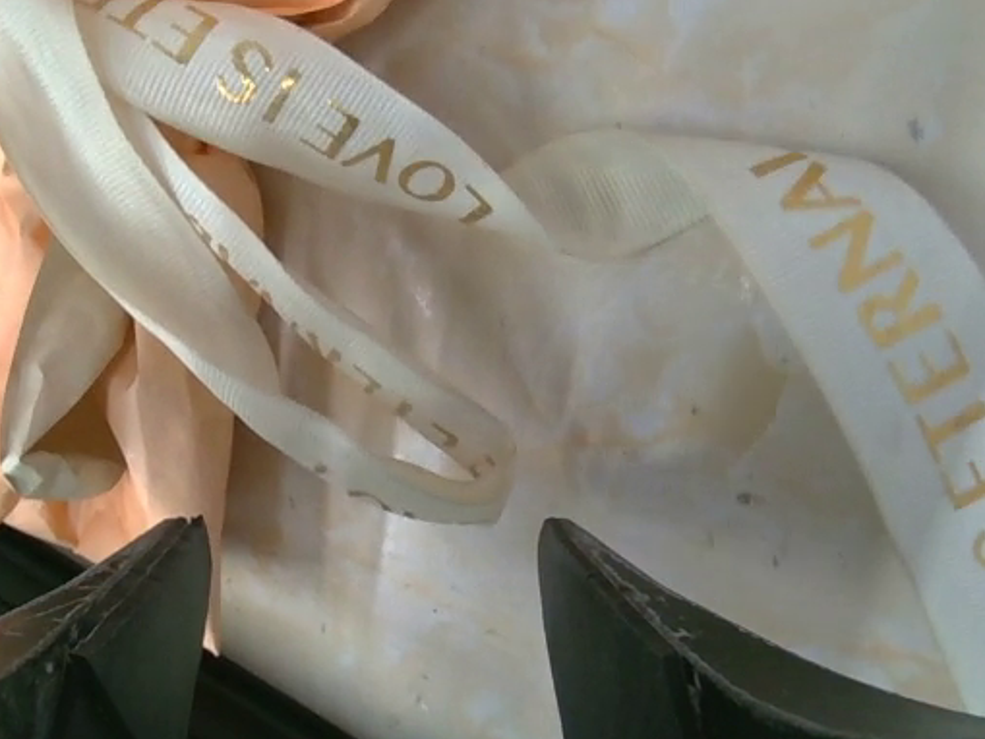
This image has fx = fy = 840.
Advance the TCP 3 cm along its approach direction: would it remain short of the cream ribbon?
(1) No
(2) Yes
2

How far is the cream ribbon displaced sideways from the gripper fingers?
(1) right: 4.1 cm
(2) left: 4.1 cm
2

